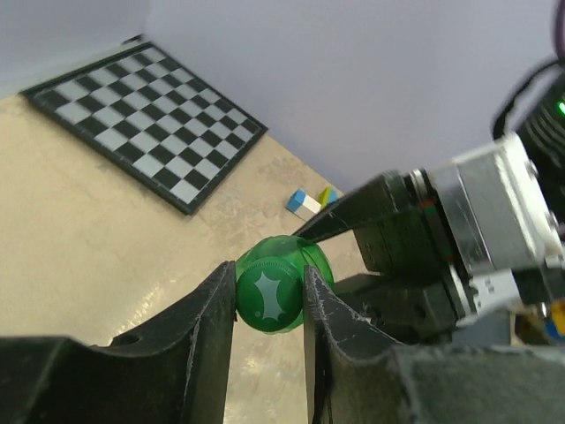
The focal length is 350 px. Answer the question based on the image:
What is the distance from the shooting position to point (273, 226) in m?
0.639

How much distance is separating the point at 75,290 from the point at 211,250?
7.58 inches

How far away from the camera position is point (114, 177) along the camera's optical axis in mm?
534

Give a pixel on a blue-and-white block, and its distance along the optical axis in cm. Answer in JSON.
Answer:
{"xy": [302, 203], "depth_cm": 66.5}

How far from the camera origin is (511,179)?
0.113m

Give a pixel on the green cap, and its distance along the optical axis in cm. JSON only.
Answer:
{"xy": [269, 296], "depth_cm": 13.5}

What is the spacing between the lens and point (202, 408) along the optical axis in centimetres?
8.1

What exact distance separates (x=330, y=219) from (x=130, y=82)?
59.0 centimetres

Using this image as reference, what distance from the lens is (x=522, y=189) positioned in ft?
0.366

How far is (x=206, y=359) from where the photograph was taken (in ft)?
0.274

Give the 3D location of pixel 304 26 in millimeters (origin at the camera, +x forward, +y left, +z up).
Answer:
(647, -30, 356)

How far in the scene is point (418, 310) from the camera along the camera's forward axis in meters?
0.176

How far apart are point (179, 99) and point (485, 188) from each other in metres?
0.665

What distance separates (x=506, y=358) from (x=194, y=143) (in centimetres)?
64.5

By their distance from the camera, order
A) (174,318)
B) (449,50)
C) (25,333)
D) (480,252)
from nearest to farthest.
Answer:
(174,318), (480,252), (25,333), (449,50)

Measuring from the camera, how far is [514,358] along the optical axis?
1.30 inches

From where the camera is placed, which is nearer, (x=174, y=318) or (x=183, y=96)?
(x=174, y=318)

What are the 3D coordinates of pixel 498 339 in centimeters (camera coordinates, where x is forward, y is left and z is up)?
(77.1, -47.6, -28.3)

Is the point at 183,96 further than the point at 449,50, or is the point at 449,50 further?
the point at 183,96
